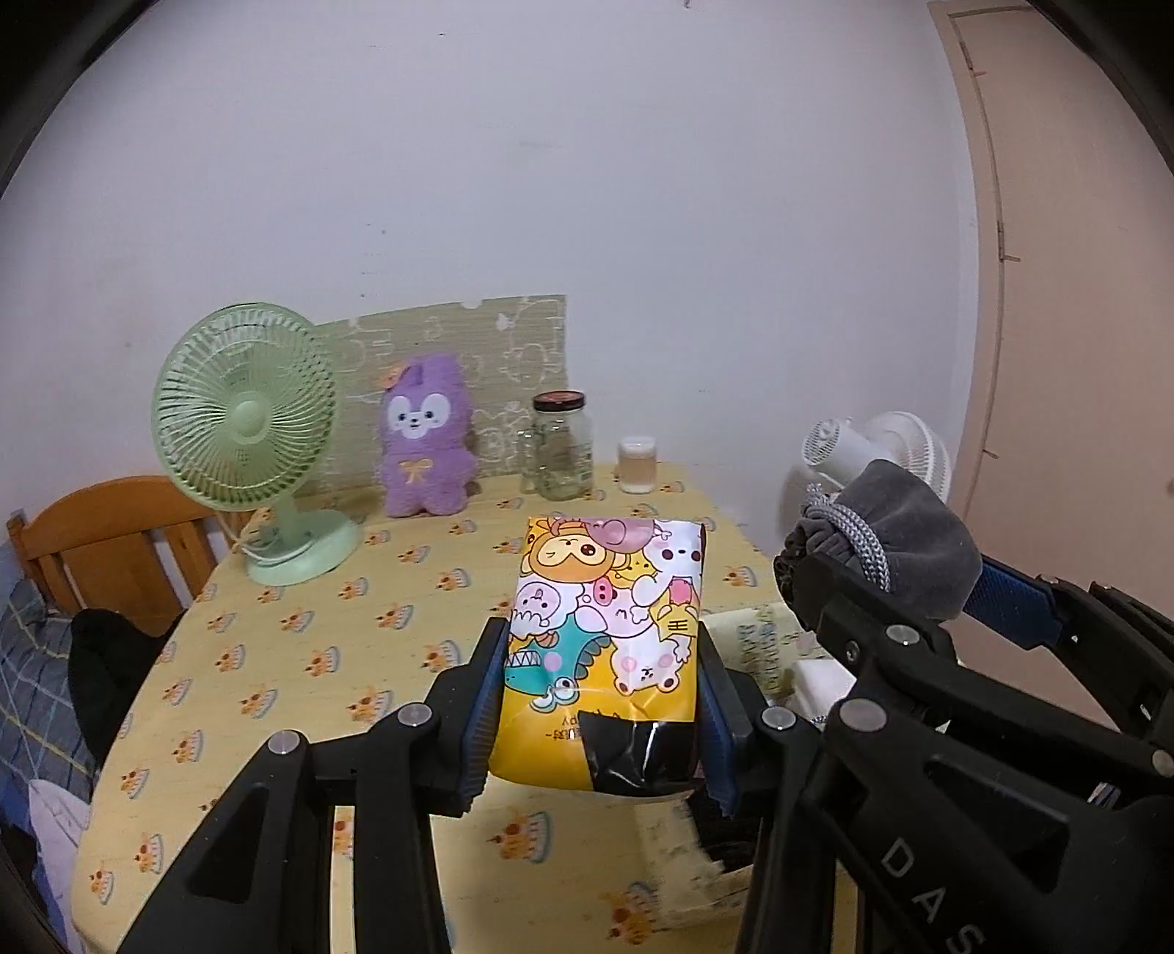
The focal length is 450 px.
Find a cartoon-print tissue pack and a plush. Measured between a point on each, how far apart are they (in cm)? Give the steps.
Cartoon-print tissue pack: at (601, 657), depth ≈ 10.0 cm
Plush: at (425, 412), depth ≈ 57.4 cm
Offset across the image ≈ 28.4 cm
Depth offset = 57.4 - 10.0 = 47.4 cm
Straight-line distance = sqrt(offset across the image^2 + depth offset^2) = sqrt(28.4^2 + 47.4^2) = 55.3 cm
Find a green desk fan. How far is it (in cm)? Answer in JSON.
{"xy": [246, 395], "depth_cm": 32.8}
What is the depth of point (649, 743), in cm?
8.8
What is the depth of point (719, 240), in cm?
62.7
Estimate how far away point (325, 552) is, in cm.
49.4
